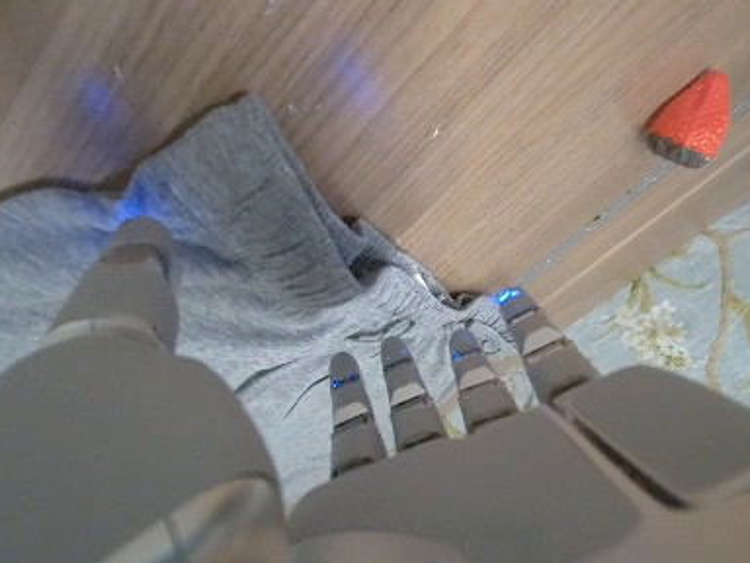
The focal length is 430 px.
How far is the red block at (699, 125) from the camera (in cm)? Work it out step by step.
True size ≈ 4.0 cm
Opposite edges: (674, 96), (718, 148)
Size in the image = sqrt((718 - 674)^2 + (148 - 96)^2) = 68 px
Distance = focal length * true size / size in the image = 430 * 4.0 / 68 = 25.3 cm
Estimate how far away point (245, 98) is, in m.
0.15
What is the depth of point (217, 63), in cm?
13.7
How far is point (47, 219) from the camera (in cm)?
14.8
